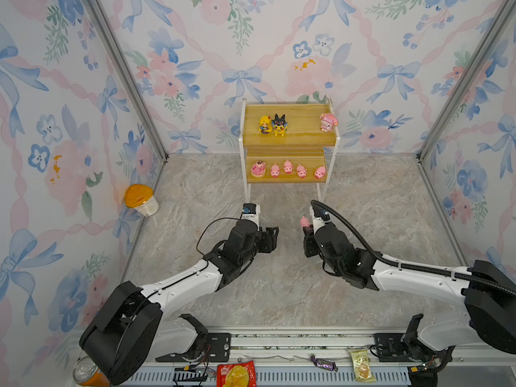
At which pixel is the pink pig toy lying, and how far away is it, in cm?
(301, 172), 93.0 cm
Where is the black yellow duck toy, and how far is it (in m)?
(279, 125), 0.779 m
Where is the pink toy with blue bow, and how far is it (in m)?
(328, 121), 0.788 m
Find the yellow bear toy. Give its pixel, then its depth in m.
(266, 125), 0.802 m
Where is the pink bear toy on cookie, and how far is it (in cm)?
(258, 169), 92.7 cm
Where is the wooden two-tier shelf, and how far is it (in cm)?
(293, 143), 80.3 cm
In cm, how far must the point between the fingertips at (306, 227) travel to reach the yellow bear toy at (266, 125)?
33.8
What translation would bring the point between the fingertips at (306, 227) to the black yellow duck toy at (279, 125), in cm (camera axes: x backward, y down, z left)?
6.8, -30.7, 8.2
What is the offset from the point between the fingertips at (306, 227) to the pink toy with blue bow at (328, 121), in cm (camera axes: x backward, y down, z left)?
5.9, -32.0, -5.9
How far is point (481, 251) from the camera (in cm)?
91.6
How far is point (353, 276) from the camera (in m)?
0.61
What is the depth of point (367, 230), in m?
1.00
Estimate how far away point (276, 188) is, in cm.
111.7
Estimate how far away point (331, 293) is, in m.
0.86
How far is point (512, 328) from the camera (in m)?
0.42
